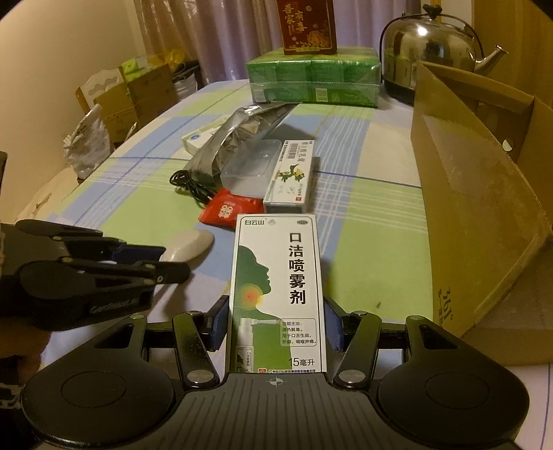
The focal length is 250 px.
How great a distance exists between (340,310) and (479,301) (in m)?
0.072

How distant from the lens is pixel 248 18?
1046mm

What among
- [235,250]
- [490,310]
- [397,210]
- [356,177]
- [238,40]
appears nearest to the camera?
[490,310]

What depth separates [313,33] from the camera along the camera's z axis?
1.283 feet

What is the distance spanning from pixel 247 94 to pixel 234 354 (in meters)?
0.603

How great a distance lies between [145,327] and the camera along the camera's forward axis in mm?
81

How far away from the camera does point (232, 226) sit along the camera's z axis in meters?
0.249

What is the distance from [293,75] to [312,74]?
0.038 meters

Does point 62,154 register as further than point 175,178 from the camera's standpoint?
Yes

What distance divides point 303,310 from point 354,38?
1496 mm

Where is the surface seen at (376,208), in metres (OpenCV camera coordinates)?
(0.105, -0.034, 0.252)

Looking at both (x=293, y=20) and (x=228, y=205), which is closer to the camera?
(x=228, y=205)

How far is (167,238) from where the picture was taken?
0.854 ft

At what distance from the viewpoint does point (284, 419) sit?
0.143ft

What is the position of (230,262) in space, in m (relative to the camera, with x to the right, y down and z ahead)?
(-0.039, 0.019, 0.228)

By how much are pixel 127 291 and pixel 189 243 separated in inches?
3.92

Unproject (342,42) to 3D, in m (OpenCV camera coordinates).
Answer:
(0.372, -1.088, 1.084)

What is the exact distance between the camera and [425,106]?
228 millimetres

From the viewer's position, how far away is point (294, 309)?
13.2cm

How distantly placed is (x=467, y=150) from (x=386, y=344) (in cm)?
12.8

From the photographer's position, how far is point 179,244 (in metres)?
0.220

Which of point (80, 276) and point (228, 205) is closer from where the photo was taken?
point (80, 276)

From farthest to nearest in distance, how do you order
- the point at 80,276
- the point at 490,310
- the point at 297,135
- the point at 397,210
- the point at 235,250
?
the point at 297,135
the point at 397,210
the point at 235,250
the point at 80,276
the point at 490,310
